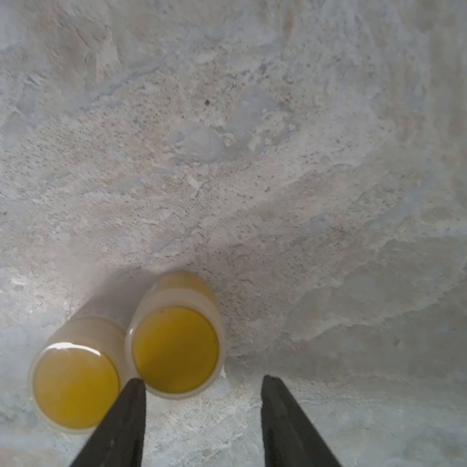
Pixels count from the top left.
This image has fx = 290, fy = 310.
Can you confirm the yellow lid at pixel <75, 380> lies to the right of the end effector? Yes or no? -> No.
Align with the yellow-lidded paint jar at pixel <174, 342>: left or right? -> Left.
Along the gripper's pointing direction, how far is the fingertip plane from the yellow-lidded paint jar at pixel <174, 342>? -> 8 millimeters.
